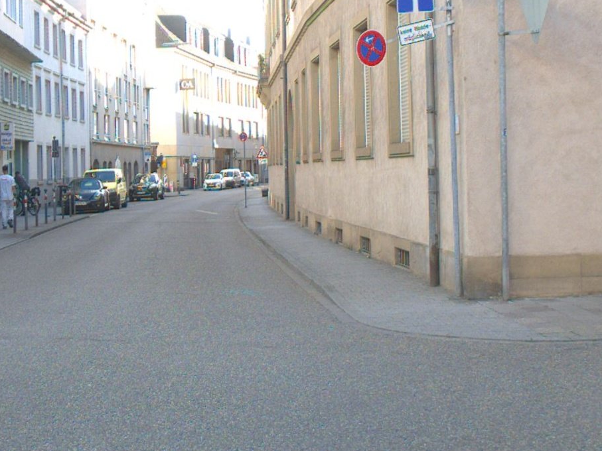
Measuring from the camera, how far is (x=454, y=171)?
13.1 m

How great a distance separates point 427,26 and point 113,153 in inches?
2301

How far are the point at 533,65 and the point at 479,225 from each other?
1849 millimetres

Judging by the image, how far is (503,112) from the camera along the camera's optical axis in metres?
12.4

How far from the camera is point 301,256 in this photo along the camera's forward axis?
18.9m

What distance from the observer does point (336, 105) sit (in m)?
22.1

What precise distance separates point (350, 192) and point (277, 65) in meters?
19.8

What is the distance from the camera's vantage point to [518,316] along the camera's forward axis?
37.0 ft

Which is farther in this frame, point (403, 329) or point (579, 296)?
point (579, 296)

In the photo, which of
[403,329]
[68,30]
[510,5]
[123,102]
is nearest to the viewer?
[403,329]

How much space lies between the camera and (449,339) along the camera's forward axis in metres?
9.84

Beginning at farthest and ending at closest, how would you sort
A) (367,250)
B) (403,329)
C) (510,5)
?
1. (367,250)
2. (510,5)
3. (403,329)

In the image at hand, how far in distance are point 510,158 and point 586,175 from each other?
0.95m

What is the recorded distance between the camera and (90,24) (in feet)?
205

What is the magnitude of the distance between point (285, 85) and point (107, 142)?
112ft

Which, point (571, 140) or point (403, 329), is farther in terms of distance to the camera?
point (571, 140)

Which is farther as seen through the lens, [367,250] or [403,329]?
[367,250]

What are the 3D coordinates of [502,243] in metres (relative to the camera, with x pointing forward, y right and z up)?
(12.55, 2.29, -0.19)

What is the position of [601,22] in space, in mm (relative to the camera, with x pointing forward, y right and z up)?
(12579, 3435, 2226)

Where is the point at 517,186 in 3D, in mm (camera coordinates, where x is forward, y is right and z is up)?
(12550, 2463, 435)

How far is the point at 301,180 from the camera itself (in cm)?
2967

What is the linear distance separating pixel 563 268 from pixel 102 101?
56.3 metres

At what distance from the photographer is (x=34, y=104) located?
153ft
